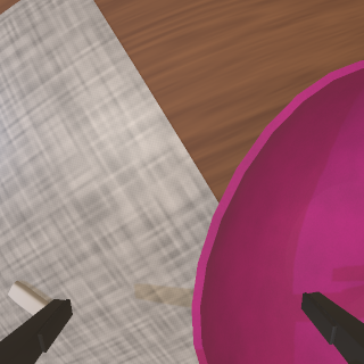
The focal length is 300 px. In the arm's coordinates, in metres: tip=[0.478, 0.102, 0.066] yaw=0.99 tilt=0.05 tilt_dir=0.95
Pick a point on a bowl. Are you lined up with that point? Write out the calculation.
Bowl: pixel (353, 221)
Where the gripper would land: (182, 280)
Error right in the image ≈ 0.100 m
Error up in the image ≈ 0.026 m
Image right, in the arm's axes = (cos(yaw), sin(yaw)) = (cos(0.99), sin(0.99)) = (0.549, 0.836)
Image up, in the arm's axes = (-sin(yaw), cos(yaw)) = (-0.836, 0.549)
Move = error right · image right + error up · image up = 0.100 · (0.549, 0.836) + 0.026 · (-0.836, 0.549) = (0.033, 0.098) m
New position = tip + move = (0.478, 0.102) + (0.033, 0.098) = (0.511, 0.200) m
Distance to move = √(0.033² + 0.098²) = 0.103 m
Lined up (within 0.02 m)? 0.103 ≥ 0.02, so no
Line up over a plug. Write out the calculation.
Plug: pixel (26, 298)
Where the gripper would land: (182, 280)
Error right in the image ≈ -0.088 m
Error up in the image ≈ -0.011 m
Image right, in the arm's axes = (cos(yaw), sin(yaw)) = (cos(0.99), sin(0.99)) = (0.549, 0.836)
Image up, in the arm's axes = (-sin(yaw), cos(yaw)) = (-0.836, 0.549)
Move = error right · image right + error up · image up = -0.088 · (0.549, 0.836) + (-0.011) · (-0.836, 0.549) = (-0.039, -0.080) m
New position = tip + move = (0.478, 0.102) + (-0.039, -0.080) = (0.439, 0.022) m
Distance to move = √((-0.039)² + (-0.080)²) = 0.089 m
Already lined up (within 0.02 m)? 0.089 ≥ 0.02, so no
